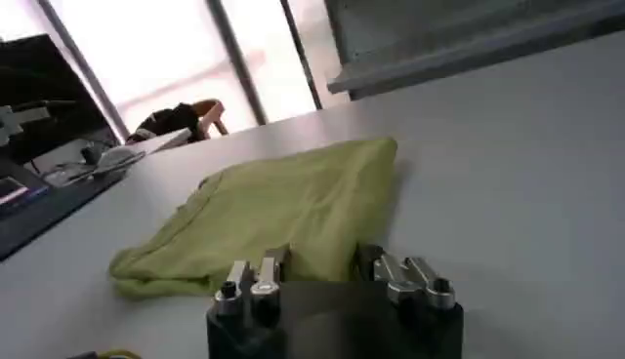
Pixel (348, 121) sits 526 mm from the camera.
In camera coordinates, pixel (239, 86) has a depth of 2008 mm.
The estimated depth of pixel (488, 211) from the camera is 233 mm.
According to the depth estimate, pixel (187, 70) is 2071 mm from the camera.
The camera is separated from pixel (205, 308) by 248 mm.
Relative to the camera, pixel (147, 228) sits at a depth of 429 mm.
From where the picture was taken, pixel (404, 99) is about 529 mm away.
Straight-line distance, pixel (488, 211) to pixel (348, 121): 326 mm.
